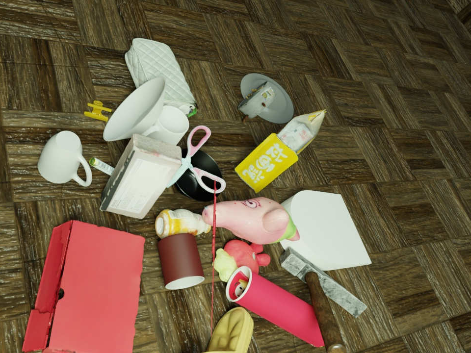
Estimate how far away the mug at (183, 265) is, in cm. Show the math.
Endpoints: (173, 234), (187, 287)
Physical size: about 10.2 cm
Size in pixels = sqrt((187 - 173)^2 + (287 - 234)^2) = 55 px
Focal length: about 450 px
Distance from the camera = focal length * physical size / size in pixels = 450 * 10.2 / 55 = 83.5 cm
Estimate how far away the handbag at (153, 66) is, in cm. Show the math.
Endpoints: (152, 40), (188, 117)
Physical size: about 20.0 cm
Size in pixels = sqrt((188 - 152)^2 + (117 - 40)^2) = 85 px
Distance from the camera = focal length * physical size / size in pixels = 450 * 20.0 / 85 = 105.9 cm
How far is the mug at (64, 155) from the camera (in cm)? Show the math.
Endpoints: (63, 130), (63, 183)
Physical size: about 9.6 cm
Size in pixels = 183 - 130 = 53 px
Distance from the camera = focal length * physical size / size in pixels = 450 * 9.6 / 53 = 81.5 cm
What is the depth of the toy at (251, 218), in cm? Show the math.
Endpoints: (204, 221), (287, 211)
Physical size: about 16.9 cm
Size in pixels = sqrt((287 - 204)^2 + (221 - 211)^2) = 84 px
Distance from the camera = focal length * physical size / size in pixels = 450 * 16.9 / 84 = 90.5 cm
